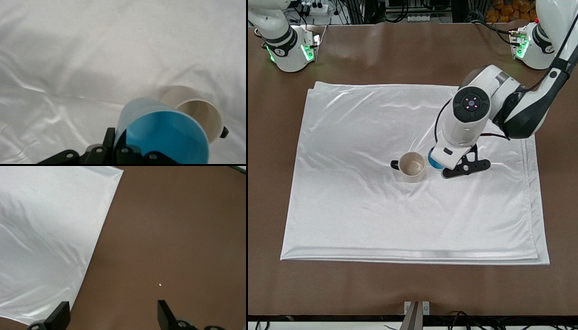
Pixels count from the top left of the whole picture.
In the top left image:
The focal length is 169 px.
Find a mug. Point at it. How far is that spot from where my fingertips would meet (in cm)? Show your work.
Where the fingertips would meet: pixel (116, 142), depth ≈ 16.4 cm
Mug: pixel (199, 112), depth ≈ 32.7 cm
Ahead = object depth - fingertip depth = 32.7 - 16.4 = 16.3 cm
Right of the fingertips ≈ 15.2 cm
Down from the fingertips ≈ 0.2 cm
Total distance = √(ahead² + right² + down²) = √(16.3² + 15.2² + 0.2²) = 22.3 cm
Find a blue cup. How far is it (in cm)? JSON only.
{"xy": [160, 139], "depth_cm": 20.0}
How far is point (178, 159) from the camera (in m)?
0.165
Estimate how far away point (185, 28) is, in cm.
31.8
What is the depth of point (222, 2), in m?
0.306
